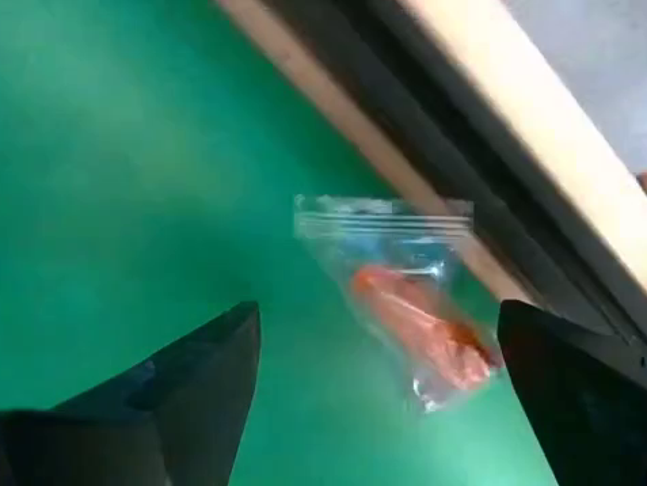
quick check: the surface at 168,156 or the surface at 175,367 closer to cam?
Options: the surface at 168,156 | the surface at 175,367
=> the surface at 175,367
Which is nearest the camera out of the surface at 96,397 and the surface at 99,312?
Options: the surface at 96,397 | the surface at 99,312
=> the surface at 96,397
Which is nearer in depth, the surface at 110,391 or the surface at 356,314?
Options: the surface at 356,314 | the surface at 110,391
=> the surface at 110,391
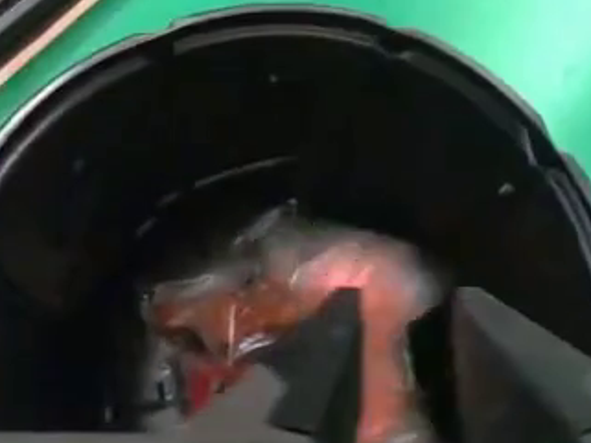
quick check: the surface at 411,210 or the surface at 46,315 closer to cam?
Options: the surface at 46,315 | the surface at 411,210
=> the surface at 46,315
Which is nearest the camera out of the surface at 21,366 and the surface at 521,30?
Options: the surface at 521,30 | the surface at 21,366
=> the surface at 21,366
Which is nearer in depth, the surface at 8,370 or the surface at 50,50?
Options: the surface at 50,50 | the surface at 8,370
=> the surface at 8,370
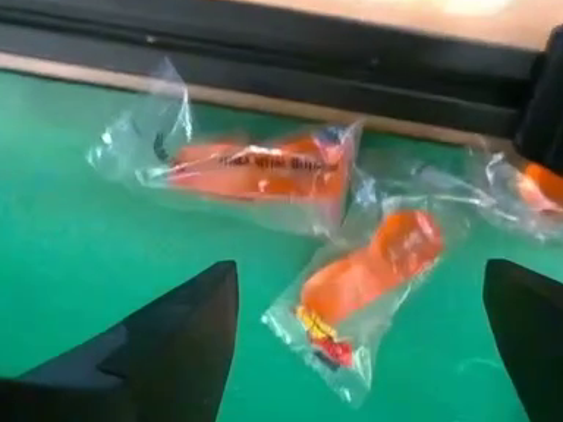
quick check: the surface at 43,306 or the surface at 392,9 closer to cam?
Options: the surface at 392,9 | the surface at 43,306
=> the surface at 392,9
Which is nearest the camera out of the surface at 241,346 and the surface at 513,208?
Options: the surface at 241,346 | the surface at 513,208
=> the surface at 513,208
Which is nearer in depth, the surface at 44,25 or the surface at 192,337?
Options: the surface at 192,337 | the surface at 44,25
=> the surface at 192,337
